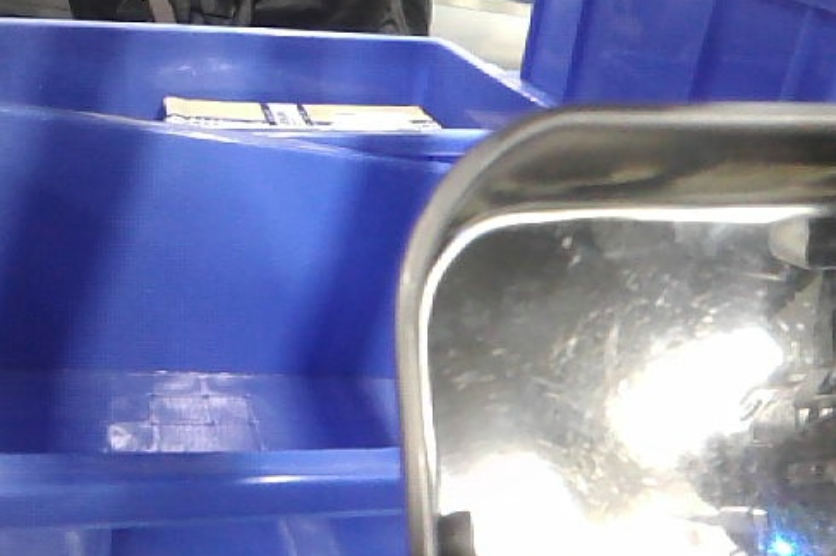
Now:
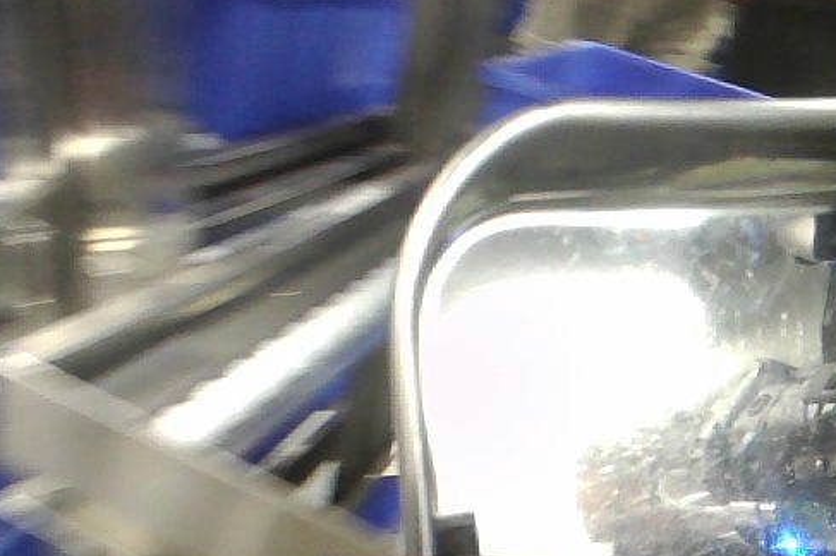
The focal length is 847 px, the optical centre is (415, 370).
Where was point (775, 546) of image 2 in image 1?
[770, 550]
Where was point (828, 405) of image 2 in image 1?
[825, 410]
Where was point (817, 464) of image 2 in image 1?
[813, 468]
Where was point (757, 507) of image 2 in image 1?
[750, 512]
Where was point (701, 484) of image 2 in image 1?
[699, 487]
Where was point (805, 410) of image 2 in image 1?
[797, 415]
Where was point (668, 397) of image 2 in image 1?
[662, 400]
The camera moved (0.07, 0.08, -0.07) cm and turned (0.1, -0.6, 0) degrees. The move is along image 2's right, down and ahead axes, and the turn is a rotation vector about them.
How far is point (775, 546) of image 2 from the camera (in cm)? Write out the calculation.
In image 1: (770, 550)
Lens distortion: small
Without the rotation = (770, 550) rotated by (-0.1, 0.6, 0) degrees = (781, 552)
Disparity in x = 781 - 775 = 6 px, too small to triangulate
Depth by eye ≈ 17.4 cm
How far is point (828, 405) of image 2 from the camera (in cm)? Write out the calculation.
In image 1: (825, 410)
Lens distortion: small
Without the rotation = (825, 410) rotated by (-0.1, 0.6, 0) degrees = (836, 412)
Disparity in x = 836 - 828 = 8 px, too small to triangulate
Depth by eye ≈ 18.1 cm
